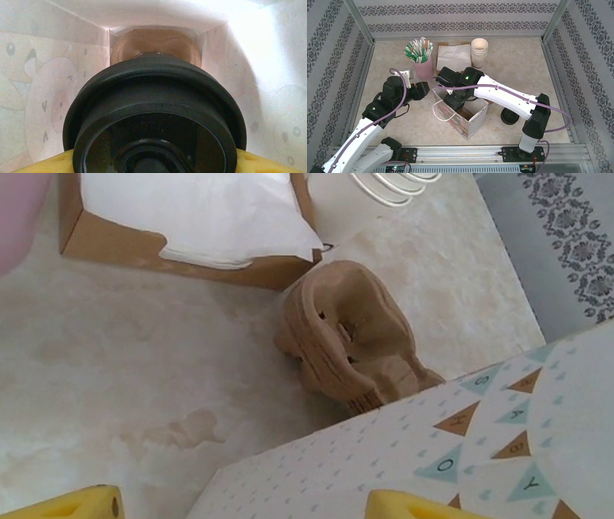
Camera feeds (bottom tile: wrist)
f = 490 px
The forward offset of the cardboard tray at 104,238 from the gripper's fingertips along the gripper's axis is twenty-six centimetres.
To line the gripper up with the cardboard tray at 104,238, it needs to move ten centimetres left.
